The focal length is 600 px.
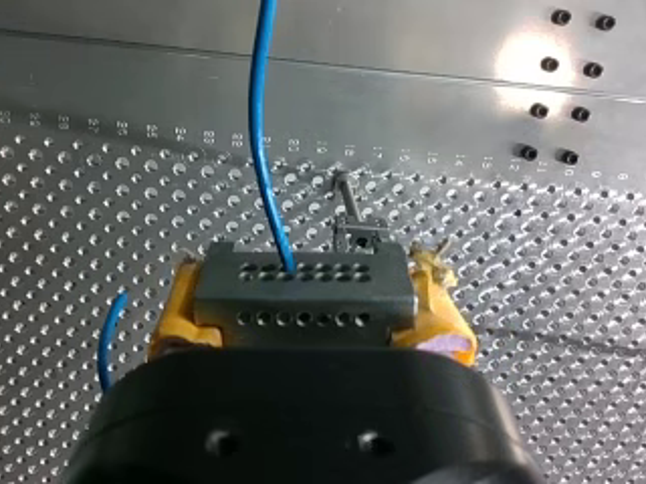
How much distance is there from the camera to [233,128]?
435 mm

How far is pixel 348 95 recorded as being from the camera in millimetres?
420

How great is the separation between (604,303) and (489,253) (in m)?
0.11

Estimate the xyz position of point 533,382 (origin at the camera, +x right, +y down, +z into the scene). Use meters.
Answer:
(0.178, 0.119, 0.518)

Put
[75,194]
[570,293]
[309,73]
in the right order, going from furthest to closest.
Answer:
[570,293], [75,194], [309,73]

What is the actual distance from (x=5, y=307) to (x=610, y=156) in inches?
18.66

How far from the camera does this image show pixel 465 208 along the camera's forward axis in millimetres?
460

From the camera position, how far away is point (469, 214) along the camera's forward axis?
46.0 cm

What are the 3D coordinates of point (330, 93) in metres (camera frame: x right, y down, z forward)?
(0.005, -0.102, 0.419)

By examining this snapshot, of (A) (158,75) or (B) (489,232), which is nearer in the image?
(A) (158,75)

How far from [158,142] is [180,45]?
7.0 centimetres

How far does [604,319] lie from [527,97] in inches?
7.72

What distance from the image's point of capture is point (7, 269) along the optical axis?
18.17 inches

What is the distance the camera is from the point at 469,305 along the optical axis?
50.2 cm

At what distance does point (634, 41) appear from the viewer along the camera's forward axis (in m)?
0.42

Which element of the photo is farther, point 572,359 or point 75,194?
point 572,359

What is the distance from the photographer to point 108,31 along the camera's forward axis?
0.40 meters

